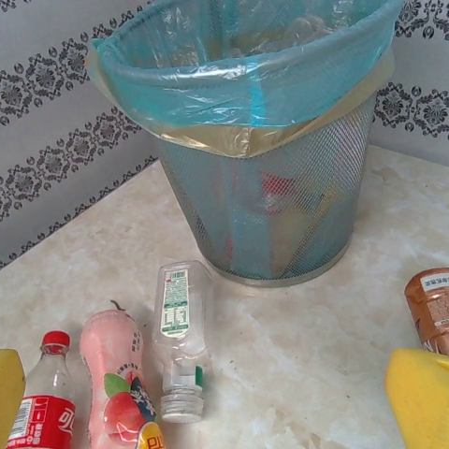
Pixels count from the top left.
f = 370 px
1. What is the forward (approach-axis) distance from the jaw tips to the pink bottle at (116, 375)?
About 7.2 inches
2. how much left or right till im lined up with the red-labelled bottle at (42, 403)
6.0 inches to the left
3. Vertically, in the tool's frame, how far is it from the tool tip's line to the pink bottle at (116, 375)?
8.0 inches down
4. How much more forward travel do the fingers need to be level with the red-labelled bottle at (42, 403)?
About 6.8 inches
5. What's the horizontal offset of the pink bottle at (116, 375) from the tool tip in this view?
3.2 inches to the left
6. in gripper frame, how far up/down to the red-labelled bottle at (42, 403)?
9.0 inches down
